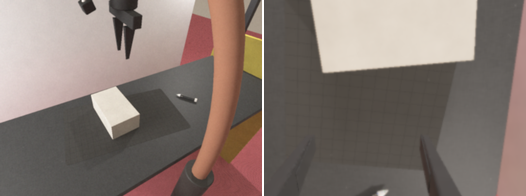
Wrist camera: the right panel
The actual distance between the box at (395, 16) and the spot at (500, 56) is close to 21.6 centimeters.
The depth of the box at (395, 16) is 34.5 centimeters.
The camera's distance to the spot at (505, 186) is greater than its distance to the spot at (373, 54) by 86.7 centimeters.
Looking through the camera, the spot at (500, 56) is about 46.6 centimeters away.
The spot at (275, 78) and the spot at (319, 165) differ in depth, and the closer of them is the spot at (275, 78).
A straight line from the spot at (275, 78) to the spot at (505, 186) would be 112.0 centimeters long.
Going straight from the spot at (373, 54) to the spot at (319, 165) covers 27.8 centimeters.
